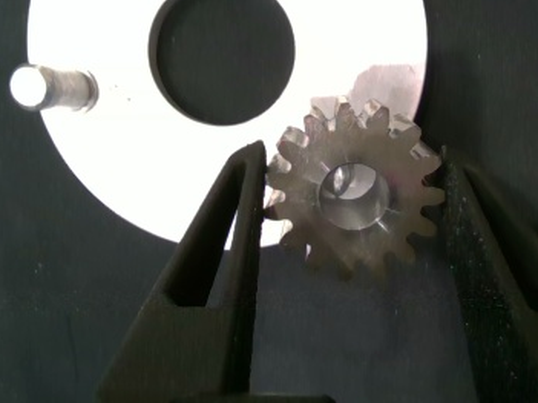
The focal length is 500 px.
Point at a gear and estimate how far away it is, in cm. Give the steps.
Location: (351, 166)
Edges: (273, 187), (433, 187)
Span in the image = 433 - 273 = 160 px
Physical span ≈ 3.6 cm
Distance = focal length * physical span / span in the image = 500 * 3.6 / 160 = 11.2 cm
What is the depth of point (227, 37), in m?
0.171
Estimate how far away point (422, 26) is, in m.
0.162
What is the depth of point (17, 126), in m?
0.182
